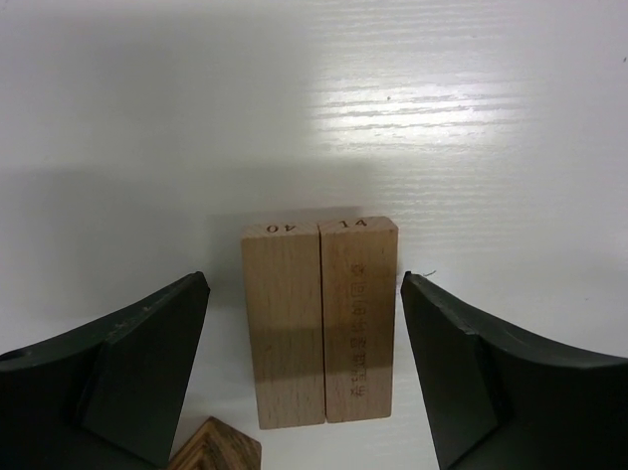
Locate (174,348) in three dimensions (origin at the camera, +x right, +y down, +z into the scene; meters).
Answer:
(-0.042, 0.034, 0.118)

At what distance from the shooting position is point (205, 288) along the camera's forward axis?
5.88 inches

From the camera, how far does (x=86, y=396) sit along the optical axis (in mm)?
75

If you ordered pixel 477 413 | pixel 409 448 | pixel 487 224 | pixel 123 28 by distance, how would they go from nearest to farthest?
pixel 477 413, pixel 123 28, pixel 487 224, pixel 409 448

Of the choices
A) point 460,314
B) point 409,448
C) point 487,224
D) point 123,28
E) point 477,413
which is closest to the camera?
point 477,413

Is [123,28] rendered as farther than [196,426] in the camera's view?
No

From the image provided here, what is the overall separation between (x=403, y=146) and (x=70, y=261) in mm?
131

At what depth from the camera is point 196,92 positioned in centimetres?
13.1

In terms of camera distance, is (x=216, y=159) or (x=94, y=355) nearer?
(x=94, y=355)

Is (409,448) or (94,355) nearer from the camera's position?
(94,355)

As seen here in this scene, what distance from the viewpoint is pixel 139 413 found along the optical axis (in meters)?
0.10

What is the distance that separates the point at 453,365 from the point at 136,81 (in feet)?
0.42

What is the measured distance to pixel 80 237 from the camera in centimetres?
14.3

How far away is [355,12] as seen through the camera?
128 millimetres

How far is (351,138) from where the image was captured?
0.460 ft

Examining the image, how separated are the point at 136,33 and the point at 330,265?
97mm

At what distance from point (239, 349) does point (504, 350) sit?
4.53 inches

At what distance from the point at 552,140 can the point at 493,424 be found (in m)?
0.12

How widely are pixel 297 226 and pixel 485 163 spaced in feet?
0.25

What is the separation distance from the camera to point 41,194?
13.7 cm

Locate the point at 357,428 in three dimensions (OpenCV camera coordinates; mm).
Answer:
(21, 91, 181)

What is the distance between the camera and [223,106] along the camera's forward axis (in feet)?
0.44

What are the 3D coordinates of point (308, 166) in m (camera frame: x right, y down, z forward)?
(-0.002, -0.025, 0.142)
